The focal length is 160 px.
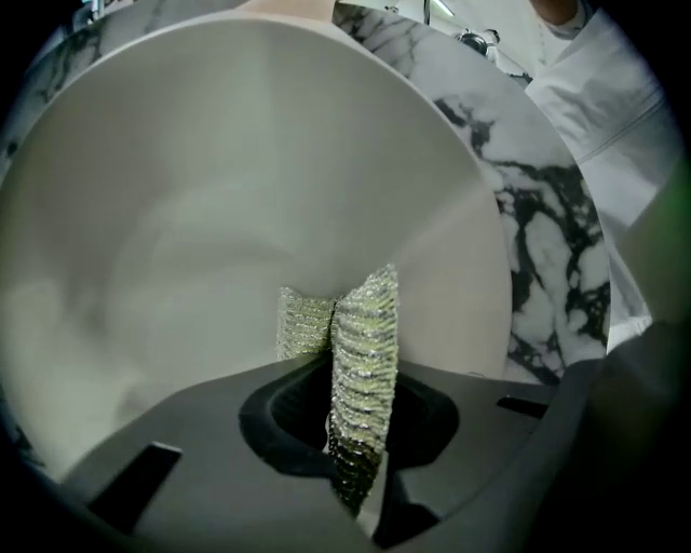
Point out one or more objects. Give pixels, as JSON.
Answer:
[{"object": "marble sink surround", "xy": [540, 250]}, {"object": "yellow-green mesh scrubber", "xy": [362, 358]}]

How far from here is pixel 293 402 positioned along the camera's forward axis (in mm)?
63

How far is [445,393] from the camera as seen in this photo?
51 mm

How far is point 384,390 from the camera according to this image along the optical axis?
0.064 metres

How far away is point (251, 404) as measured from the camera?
47 millimetres

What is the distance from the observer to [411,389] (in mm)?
57

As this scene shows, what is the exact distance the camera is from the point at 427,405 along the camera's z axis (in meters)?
0.047

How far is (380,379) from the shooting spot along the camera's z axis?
2.63 inches
